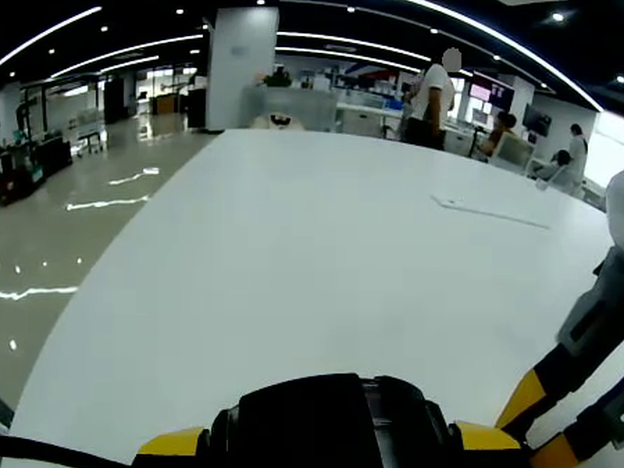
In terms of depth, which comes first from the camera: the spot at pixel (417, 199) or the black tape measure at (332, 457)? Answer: the black tape measure at (332, 457)
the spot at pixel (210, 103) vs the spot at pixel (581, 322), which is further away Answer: the spot at pixel (210, 103)
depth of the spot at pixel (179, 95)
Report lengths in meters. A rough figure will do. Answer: 5.1 meters
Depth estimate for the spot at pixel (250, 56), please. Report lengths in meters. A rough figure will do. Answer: 4.8 meters
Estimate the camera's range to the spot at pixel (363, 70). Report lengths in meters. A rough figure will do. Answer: 5.5 meters
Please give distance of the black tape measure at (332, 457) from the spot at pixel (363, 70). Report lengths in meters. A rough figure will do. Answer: 6.5 meters
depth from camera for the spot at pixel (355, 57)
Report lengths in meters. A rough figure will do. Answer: 5.5 meters
